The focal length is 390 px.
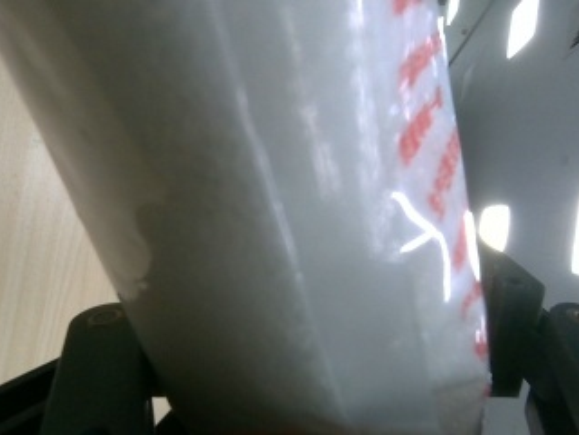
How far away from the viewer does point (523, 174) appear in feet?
9.020

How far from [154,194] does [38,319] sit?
234 mm

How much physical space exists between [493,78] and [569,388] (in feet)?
11.452

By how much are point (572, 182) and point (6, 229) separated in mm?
2935

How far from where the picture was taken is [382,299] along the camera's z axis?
5.7 centimetres

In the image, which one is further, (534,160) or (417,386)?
(534,160)

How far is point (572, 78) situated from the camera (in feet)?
8.021

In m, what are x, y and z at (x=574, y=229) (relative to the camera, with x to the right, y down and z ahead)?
(1.740, 0.072, 2.412)

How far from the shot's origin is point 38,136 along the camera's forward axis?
20.8 centimetres

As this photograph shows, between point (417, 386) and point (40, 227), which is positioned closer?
point (417, 386)

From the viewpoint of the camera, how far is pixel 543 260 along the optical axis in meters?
2.604

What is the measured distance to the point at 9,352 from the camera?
0.694 ft

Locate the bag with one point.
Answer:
(290,218)

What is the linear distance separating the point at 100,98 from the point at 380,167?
3.5 centimetres

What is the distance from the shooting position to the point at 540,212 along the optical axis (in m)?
2.633

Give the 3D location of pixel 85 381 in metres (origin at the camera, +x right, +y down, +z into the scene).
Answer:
(-0.031, 0.025, 0.060)

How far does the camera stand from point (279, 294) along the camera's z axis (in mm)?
53

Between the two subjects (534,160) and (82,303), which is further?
(534,160)
